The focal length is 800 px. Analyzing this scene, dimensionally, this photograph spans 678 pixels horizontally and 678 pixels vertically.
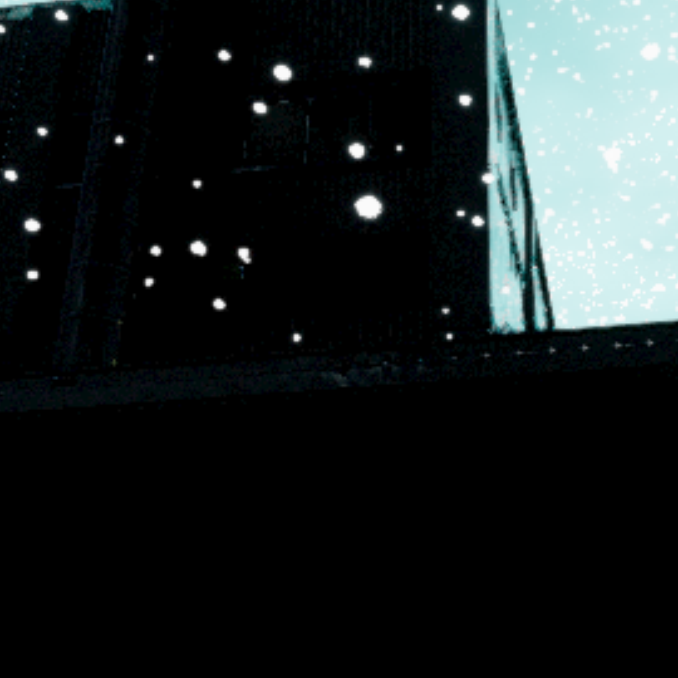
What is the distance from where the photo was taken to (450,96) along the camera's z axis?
570 inches

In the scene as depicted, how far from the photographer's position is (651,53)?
4192 mm

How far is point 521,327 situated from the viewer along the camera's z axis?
761 inches

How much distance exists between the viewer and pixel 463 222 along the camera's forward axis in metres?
13.4

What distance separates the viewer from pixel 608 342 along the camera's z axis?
12.6ft

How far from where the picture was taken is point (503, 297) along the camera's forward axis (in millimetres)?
16205
